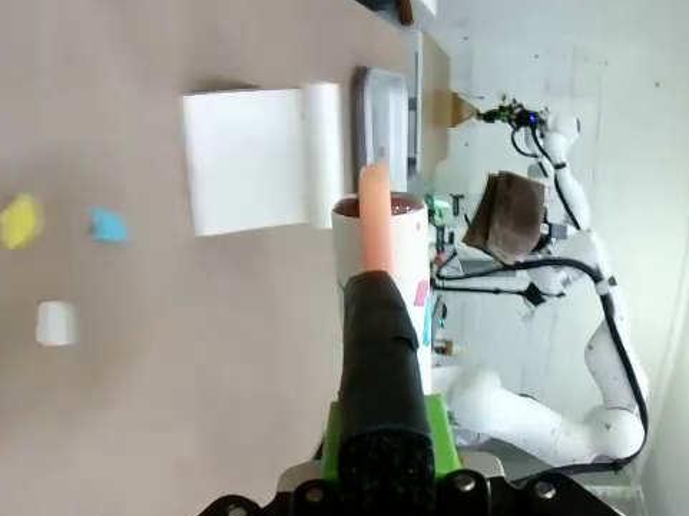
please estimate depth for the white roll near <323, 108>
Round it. It's roughly 35 cm from the lens.
